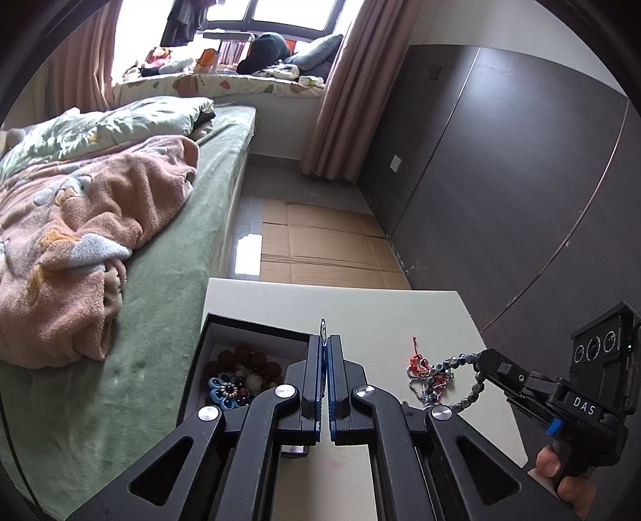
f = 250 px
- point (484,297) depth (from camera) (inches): 27.6
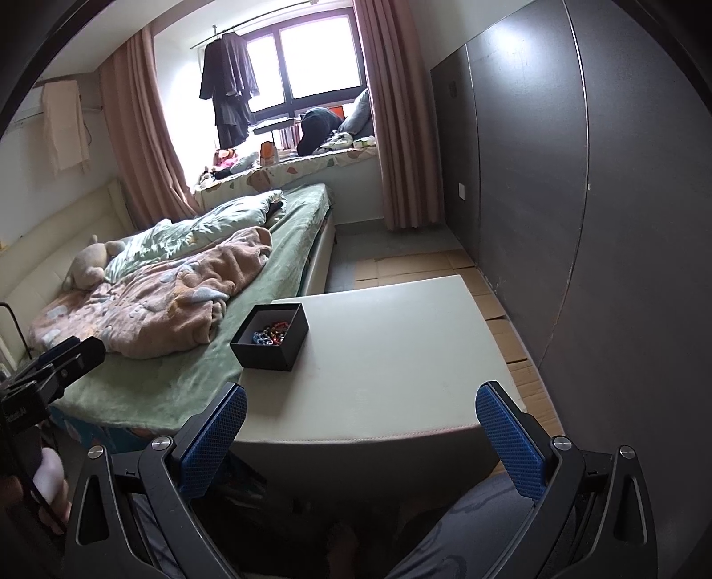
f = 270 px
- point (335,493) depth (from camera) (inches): 18.3
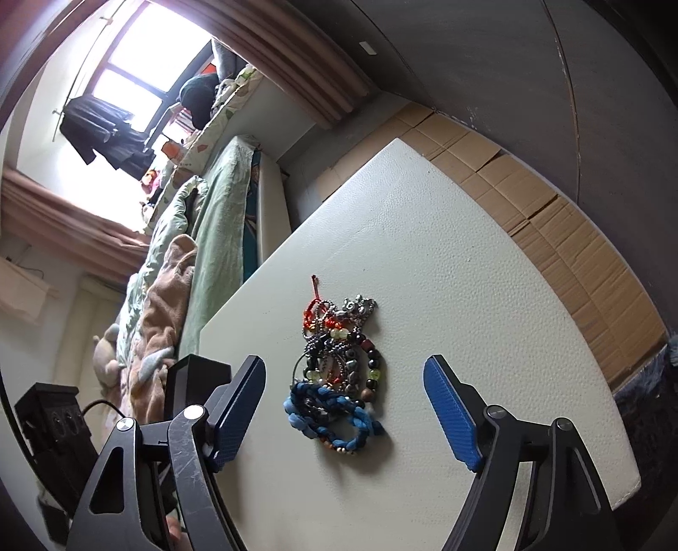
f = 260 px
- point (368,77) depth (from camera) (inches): 47.1
